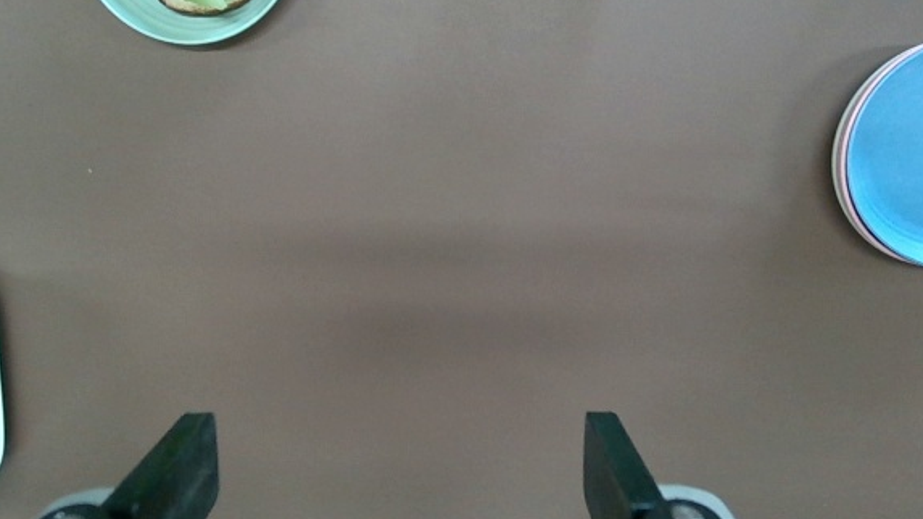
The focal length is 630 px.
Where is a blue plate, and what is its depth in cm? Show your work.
Position in the image: (899, 142)
Opposite edges: (899, 65), (899, 253)
Size in the image = 253 − 65 = 188 px
Physical size ≈ 16.1 cm
Distance from the camera = focal length × physical size ÷ size in the image = 630 × 16.1 ÷ 188 = 54.0 cm
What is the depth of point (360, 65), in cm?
56.3
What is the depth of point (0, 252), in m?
0.601
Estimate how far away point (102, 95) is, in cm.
57.6
